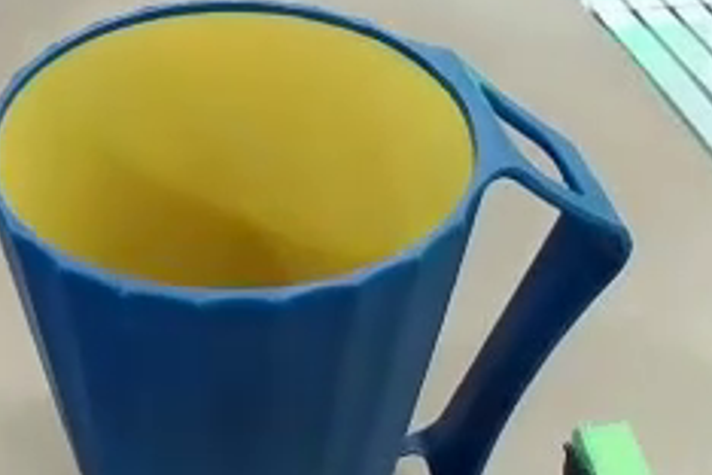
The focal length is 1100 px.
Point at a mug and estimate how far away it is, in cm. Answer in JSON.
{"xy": [272, 306], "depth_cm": 13.9}
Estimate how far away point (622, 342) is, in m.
0.29
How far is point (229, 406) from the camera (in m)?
0.15
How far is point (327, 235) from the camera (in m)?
0.21
